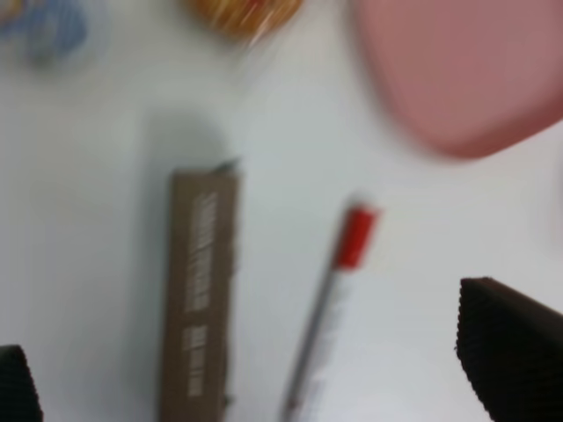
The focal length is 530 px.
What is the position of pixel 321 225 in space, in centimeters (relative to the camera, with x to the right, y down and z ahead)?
(2.4, 0.6, 29.7)

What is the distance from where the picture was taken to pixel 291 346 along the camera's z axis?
30.5cm

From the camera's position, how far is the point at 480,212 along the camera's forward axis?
32.1cm

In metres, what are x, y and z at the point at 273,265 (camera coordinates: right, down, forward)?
(-0.004, 0.029, 0.298)

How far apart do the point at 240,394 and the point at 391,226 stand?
0.130 m

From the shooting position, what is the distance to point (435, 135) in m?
0.303

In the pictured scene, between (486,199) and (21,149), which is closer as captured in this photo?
(21,149)

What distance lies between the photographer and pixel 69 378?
29.4 centimetres

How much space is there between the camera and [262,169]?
0.291 meters

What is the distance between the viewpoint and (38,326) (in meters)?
0.291

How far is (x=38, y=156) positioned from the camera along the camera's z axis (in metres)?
0.278

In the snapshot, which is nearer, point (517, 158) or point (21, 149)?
point (21, 149)

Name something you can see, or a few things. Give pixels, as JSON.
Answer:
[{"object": "carton", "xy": [198, 300]}]

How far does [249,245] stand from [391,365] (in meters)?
0.115

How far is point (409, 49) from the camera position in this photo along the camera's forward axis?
29.5cm

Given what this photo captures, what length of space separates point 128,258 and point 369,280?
0.137m

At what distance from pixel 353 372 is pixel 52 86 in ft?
0.754
